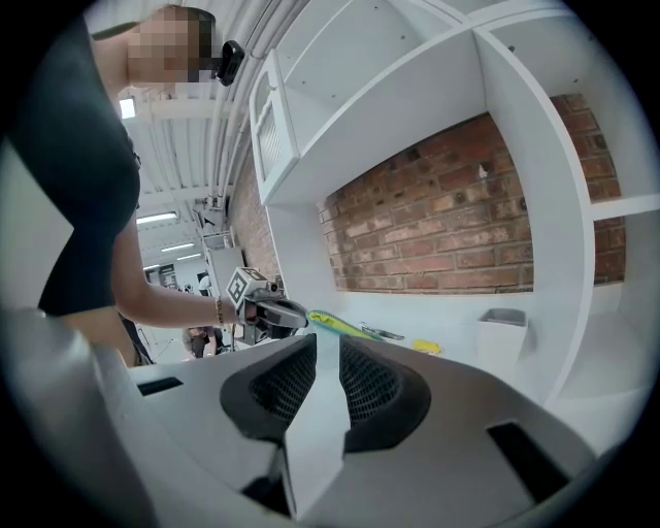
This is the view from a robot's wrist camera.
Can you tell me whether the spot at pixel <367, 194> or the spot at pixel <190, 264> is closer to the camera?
spot at pixel <367, 194>
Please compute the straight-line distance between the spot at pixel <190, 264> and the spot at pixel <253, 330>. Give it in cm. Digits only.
491
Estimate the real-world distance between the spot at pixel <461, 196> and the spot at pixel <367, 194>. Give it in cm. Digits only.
33
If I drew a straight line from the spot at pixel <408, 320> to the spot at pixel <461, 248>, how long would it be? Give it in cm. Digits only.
27
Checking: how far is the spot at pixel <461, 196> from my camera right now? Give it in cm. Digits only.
34
